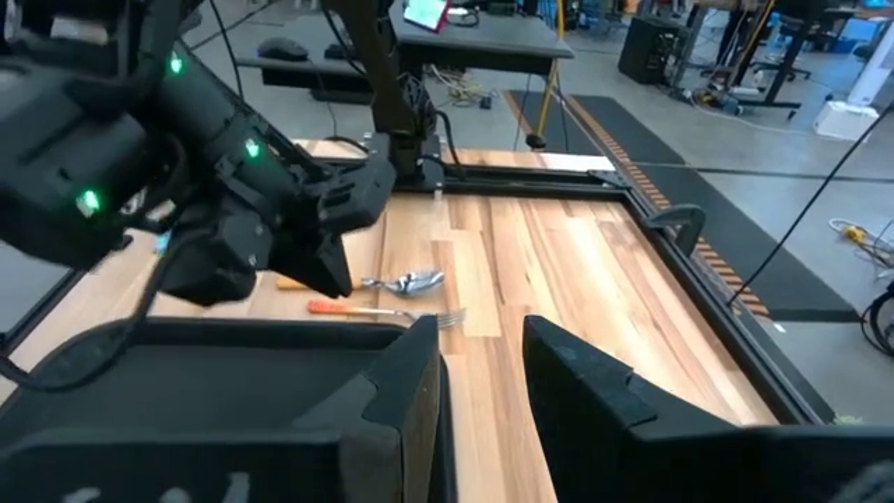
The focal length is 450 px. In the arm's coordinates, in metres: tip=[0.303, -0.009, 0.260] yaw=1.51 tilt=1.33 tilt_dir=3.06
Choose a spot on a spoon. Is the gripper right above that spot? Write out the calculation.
Spoon: pixel (405, 284)
Spot straight below the gripper: below the picture
Gap right in the picture ≈ -0.031 m
Gap up in the picture ≈ 0.336 m
Picture right, in the arm's axes = (cos(yaw), sin(yaw)) = (cos(1.51), sin(1.51)) = (0.061, 0.998)
Picture up, in the arm's axes = (-sin(yaw), cos(yaw)) = (-0.998, 0.061)
Move = gap right × picture right + gap up × picture up = -0.031 × (0.061, 0.998) + 0.336 × (-0.998, 0.061) = (-0.337, -0.010) m
New position = tip + move = (0.303, -0.009) + (-0.337, -0.010) = (-0.034, -0.019) m
Distance to move = √((-0.337)² + (-0.010)²) = 0.337 m
Lined up (within 0.02 m)? 0.337 ≥ 0.02, so no
